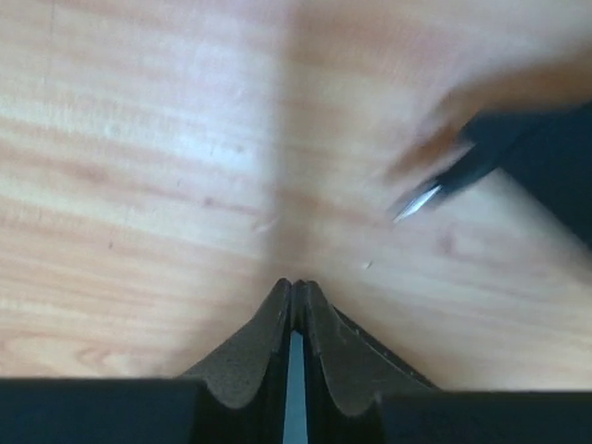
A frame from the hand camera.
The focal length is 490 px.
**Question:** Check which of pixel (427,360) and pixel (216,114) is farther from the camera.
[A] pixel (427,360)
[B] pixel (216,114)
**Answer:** A

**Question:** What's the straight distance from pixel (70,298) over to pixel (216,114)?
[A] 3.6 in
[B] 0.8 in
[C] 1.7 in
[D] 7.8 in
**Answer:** A

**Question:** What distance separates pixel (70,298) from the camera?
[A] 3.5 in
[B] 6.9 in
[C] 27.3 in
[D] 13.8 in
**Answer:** B

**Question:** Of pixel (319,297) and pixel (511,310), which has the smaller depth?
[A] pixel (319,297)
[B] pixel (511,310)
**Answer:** A

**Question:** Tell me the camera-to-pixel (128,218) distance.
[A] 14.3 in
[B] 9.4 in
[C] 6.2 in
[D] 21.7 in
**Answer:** C

